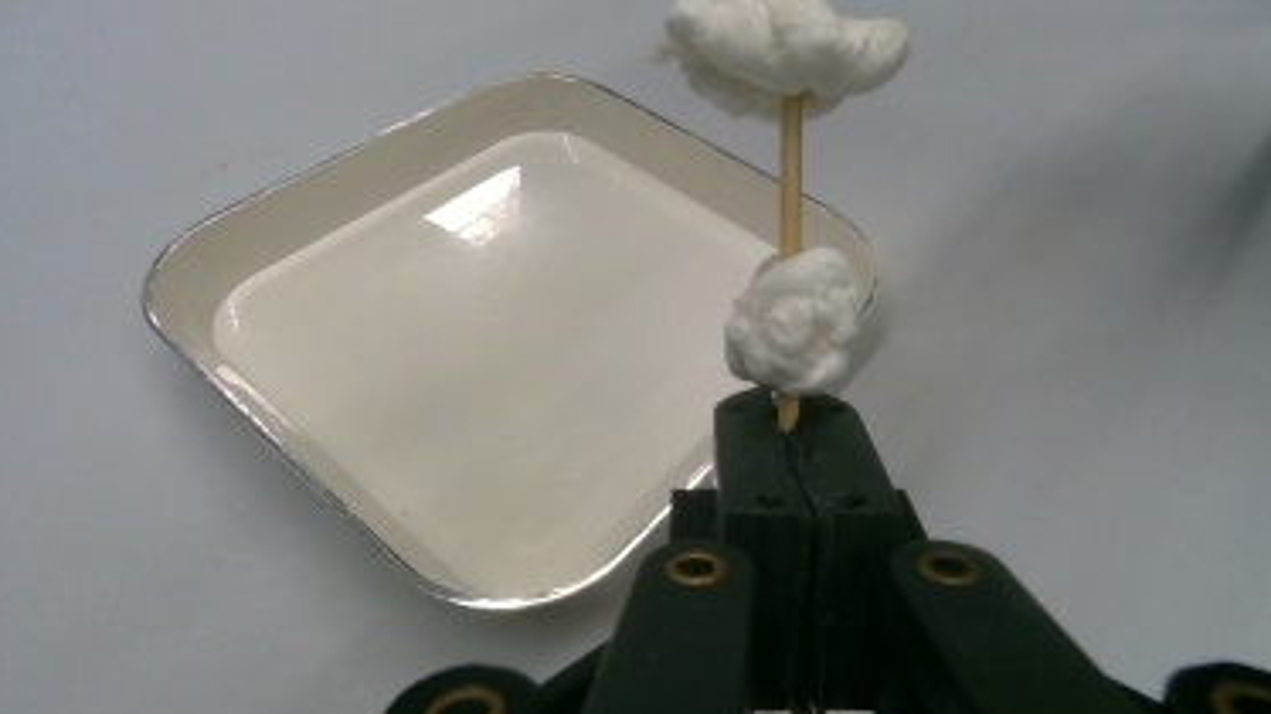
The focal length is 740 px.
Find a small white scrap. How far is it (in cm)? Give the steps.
Position in the image: (779, 42)
Edges: (681, 51), (905, 51)
Size in pixels = 905 − 681 = 224 px
Real size ≈ 3.0 cm
Distance = focal length × real size ÷ size in pixels = 740 × 3.0 ÷ 224 = 9.9 cm
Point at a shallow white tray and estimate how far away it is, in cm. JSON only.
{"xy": [446, 311], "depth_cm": 20.6}
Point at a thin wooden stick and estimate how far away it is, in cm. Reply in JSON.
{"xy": [790, 113], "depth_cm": 10.2}
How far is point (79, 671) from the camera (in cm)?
14.4
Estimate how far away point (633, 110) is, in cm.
24.1
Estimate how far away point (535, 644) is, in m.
0.154
